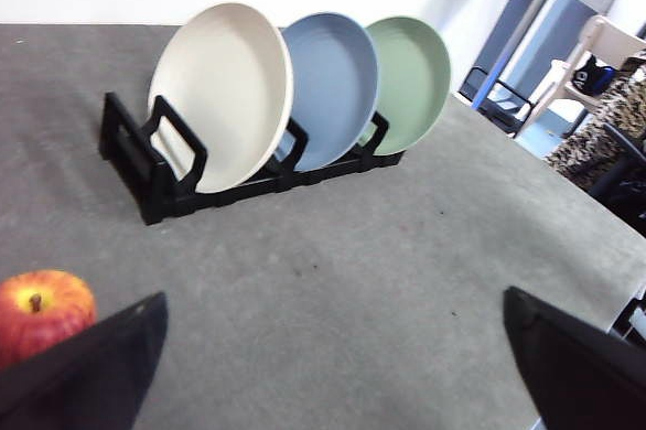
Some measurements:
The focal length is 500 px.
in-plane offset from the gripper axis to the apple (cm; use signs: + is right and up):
(-19.9, -11.0)
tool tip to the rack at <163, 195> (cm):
41.1
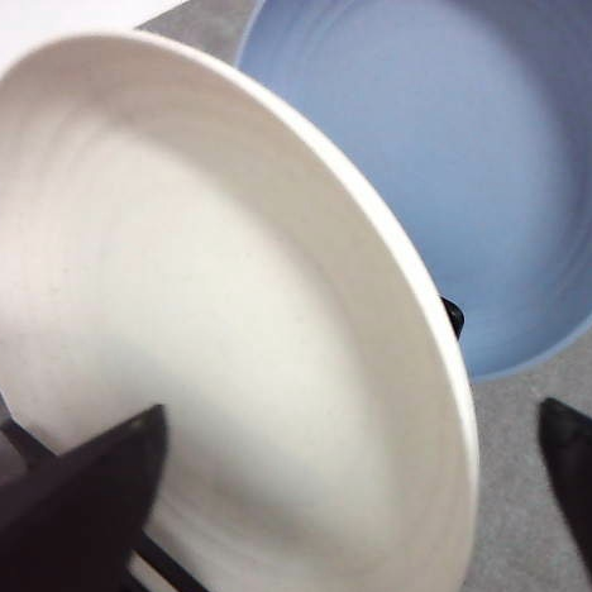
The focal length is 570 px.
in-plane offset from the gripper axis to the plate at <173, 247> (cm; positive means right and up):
(-5.5, 2.6)
